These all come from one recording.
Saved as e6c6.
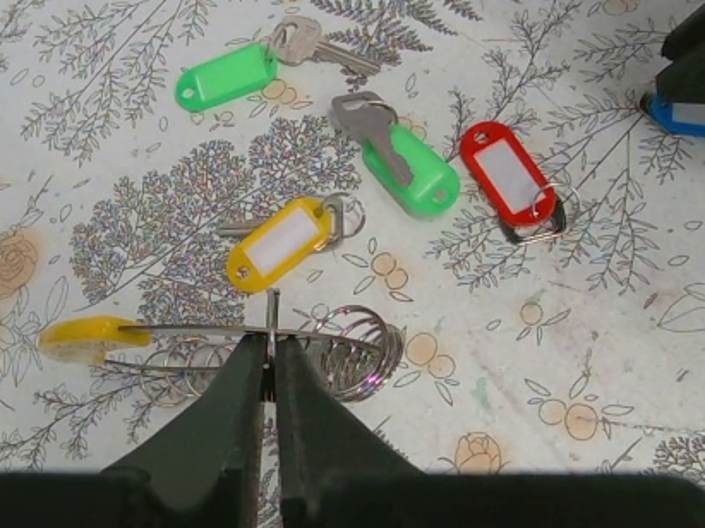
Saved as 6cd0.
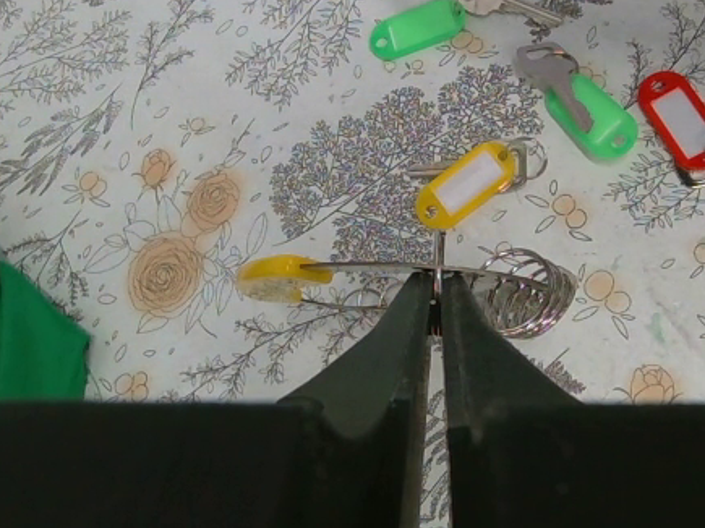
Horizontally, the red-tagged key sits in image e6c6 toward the right.
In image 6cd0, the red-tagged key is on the right.
